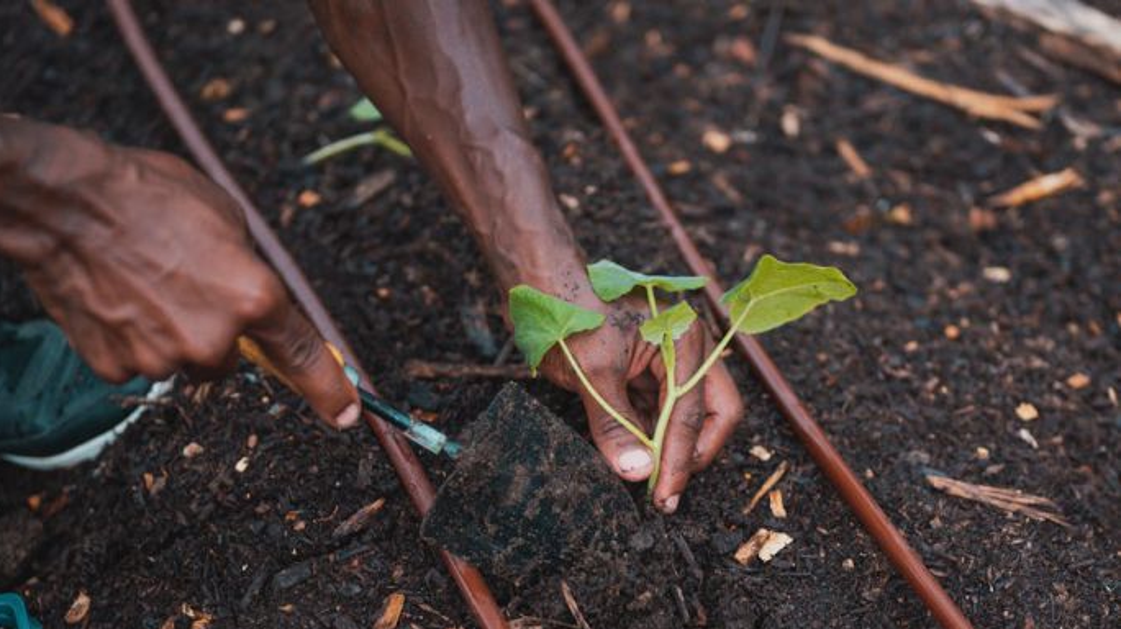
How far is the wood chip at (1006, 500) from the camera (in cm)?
221.7
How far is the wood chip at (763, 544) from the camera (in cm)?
208.0
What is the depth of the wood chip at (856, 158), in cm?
306.2
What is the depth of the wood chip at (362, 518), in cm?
211.7
